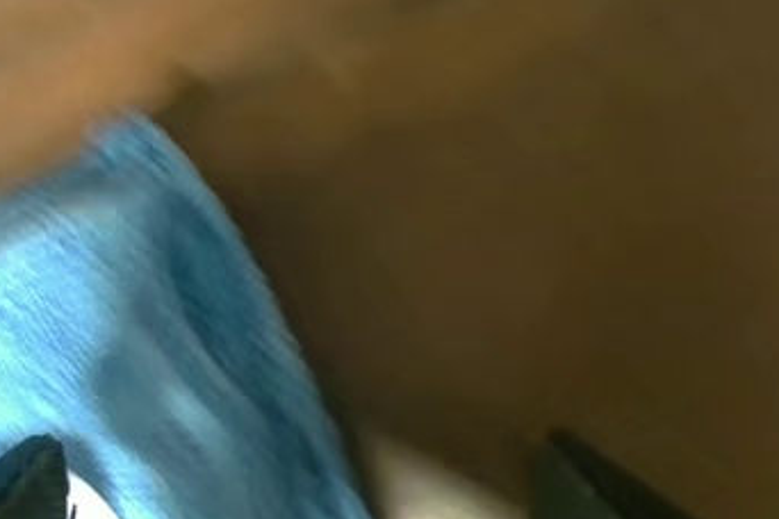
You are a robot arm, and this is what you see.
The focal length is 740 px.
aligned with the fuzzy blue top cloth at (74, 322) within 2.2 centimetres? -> No.
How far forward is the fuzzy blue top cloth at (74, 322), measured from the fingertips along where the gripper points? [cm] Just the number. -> 4.1
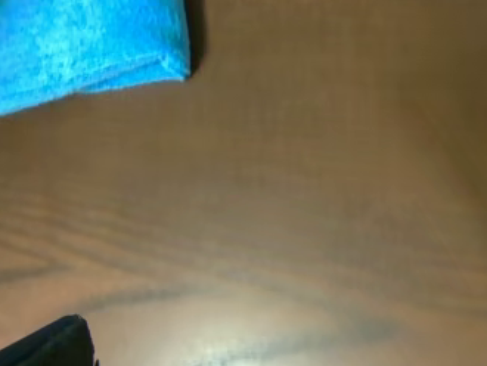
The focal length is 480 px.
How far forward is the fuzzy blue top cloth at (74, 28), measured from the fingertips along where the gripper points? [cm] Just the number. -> 20.5
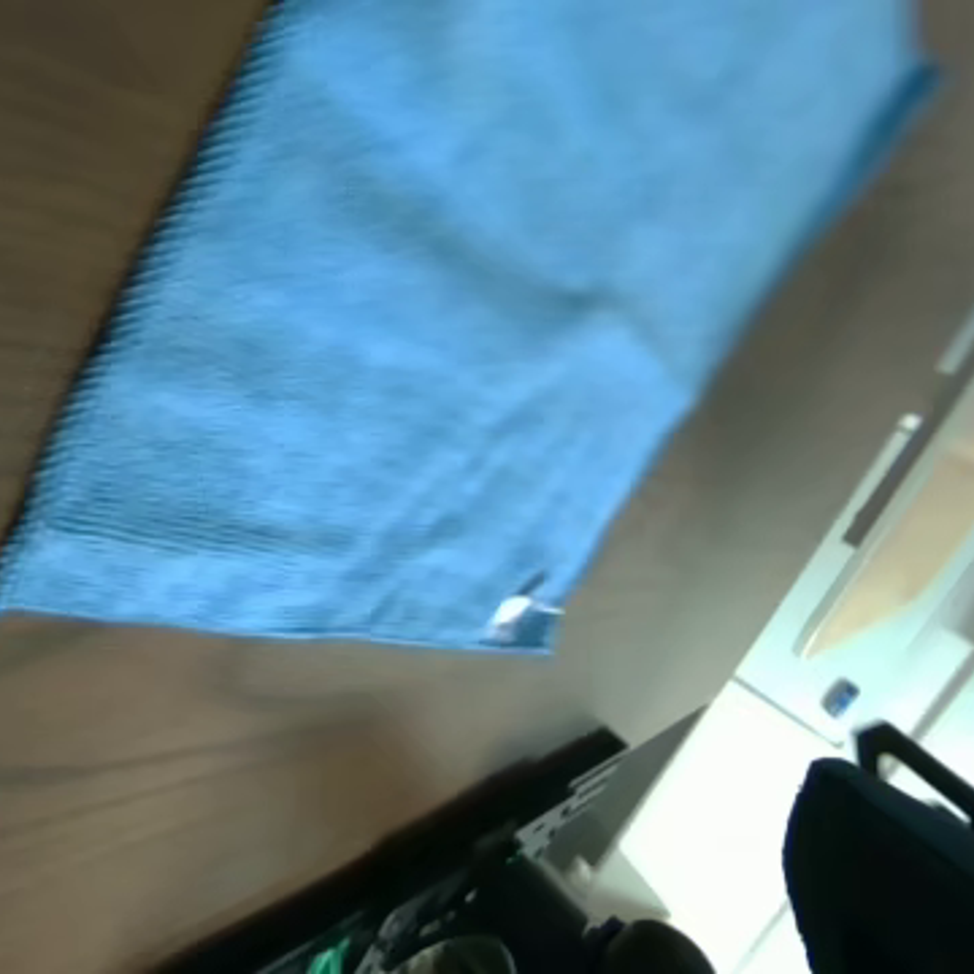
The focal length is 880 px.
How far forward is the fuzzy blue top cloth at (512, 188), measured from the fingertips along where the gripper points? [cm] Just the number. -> 17.8
